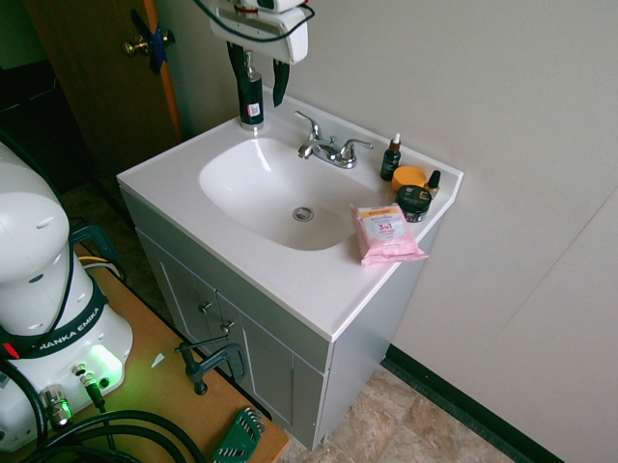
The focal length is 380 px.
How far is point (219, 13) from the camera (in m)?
0.648
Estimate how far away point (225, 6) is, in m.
0.626
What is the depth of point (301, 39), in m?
0.590
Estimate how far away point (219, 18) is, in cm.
65.1
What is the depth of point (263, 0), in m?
0.554
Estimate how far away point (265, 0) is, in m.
0.552
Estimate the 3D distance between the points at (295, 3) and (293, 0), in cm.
0.7
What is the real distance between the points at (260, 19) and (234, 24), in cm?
6.3
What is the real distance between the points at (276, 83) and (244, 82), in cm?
9.9
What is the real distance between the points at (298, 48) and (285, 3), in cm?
6.7
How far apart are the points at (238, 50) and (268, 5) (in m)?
0.144
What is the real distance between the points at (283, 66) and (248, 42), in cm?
7.2
